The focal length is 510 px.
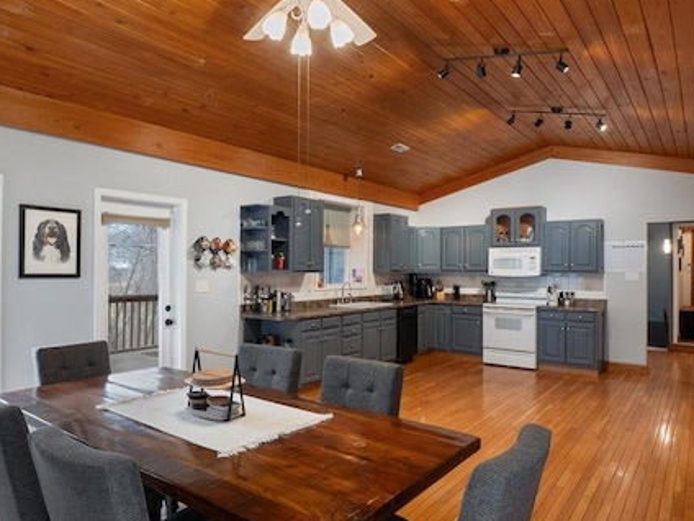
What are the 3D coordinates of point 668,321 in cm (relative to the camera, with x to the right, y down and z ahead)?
(540, 104, 885)

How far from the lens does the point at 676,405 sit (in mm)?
5398

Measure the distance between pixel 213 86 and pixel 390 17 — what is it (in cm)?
150

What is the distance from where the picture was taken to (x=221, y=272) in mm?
5302

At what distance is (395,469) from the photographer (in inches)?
65.6

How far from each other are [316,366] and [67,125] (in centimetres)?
337

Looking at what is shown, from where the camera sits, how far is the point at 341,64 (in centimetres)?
407

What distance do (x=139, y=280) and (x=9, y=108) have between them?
1.83 meters

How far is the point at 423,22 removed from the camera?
140 inches

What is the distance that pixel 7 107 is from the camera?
3.51 metres

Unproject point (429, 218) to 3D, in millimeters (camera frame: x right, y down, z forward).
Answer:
(1369, -693, 8663)

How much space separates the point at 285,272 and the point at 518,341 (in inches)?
133

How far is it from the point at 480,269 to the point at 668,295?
11.7ft

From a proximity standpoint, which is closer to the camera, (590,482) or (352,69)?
(590,482)

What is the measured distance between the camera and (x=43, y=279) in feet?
12.4

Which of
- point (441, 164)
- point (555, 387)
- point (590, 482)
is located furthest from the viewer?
point (441, 164)

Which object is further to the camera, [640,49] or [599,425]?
[599,425]

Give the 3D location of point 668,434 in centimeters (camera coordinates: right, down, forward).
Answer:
(272, 148, 443)

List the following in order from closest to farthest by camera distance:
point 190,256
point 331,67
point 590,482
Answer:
point 590,482 < point 331,67 < point 190,256

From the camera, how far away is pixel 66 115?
12.6 ft

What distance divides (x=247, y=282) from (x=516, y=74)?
337 cm

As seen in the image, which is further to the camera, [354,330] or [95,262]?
[354,330]

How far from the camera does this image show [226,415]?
213 cm
